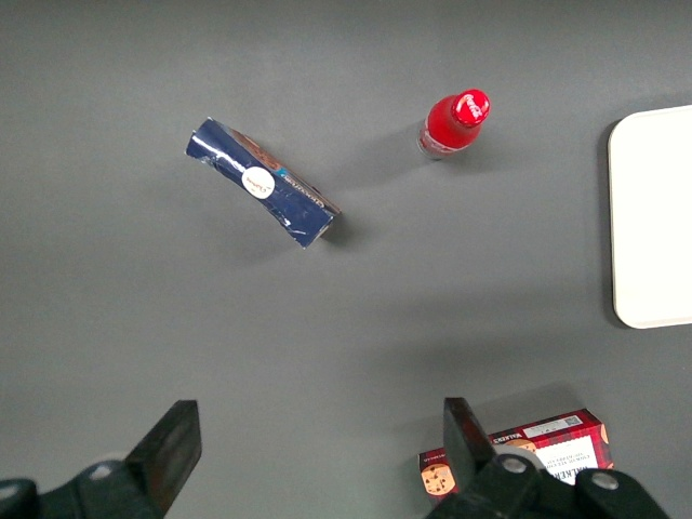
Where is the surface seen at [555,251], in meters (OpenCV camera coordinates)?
(0.264, -0.018, 0.536)

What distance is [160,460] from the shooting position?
0.119m

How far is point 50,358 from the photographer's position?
0.570 metres

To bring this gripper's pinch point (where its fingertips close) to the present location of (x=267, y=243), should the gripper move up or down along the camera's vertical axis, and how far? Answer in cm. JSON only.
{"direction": "up", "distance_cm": 8.0}

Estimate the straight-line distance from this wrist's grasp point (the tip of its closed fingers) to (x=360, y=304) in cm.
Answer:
38.0

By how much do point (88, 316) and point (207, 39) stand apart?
386 mm

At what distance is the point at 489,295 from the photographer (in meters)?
0.542

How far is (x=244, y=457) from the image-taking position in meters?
0.584

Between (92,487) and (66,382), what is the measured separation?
1.936 ft

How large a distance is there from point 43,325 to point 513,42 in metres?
0.695

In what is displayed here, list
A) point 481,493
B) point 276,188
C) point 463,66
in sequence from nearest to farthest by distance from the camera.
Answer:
point 481,493 < point 276,188 < point 463,66

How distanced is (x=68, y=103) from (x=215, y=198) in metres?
0.206

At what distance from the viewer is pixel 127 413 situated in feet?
1.864

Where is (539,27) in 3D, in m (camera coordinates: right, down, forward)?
(0.219, -0.274, 0.480)

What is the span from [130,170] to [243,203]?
0.476 feet

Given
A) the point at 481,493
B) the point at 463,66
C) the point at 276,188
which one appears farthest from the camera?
the point at 463,66

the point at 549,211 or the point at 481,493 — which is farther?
the point at 549,211

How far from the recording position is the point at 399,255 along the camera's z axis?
1.770 ft

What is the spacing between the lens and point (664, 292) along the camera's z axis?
519 mm

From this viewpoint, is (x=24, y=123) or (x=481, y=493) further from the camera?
(x=24, y=123)

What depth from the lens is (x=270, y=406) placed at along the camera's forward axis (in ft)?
1.887

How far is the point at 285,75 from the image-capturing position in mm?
496

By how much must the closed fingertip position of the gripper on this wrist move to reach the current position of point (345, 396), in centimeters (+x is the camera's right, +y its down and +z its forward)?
(0.7, 12.7, 40.9)

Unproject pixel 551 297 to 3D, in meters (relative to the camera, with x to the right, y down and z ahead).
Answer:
(0.261, 0.042, 0.538)

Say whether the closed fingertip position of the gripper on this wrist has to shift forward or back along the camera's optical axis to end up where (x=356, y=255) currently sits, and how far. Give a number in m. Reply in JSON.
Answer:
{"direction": "forward", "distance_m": 0.375}

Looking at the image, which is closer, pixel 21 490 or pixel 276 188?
pixel 21 490

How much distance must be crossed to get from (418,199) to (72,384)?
0.533m
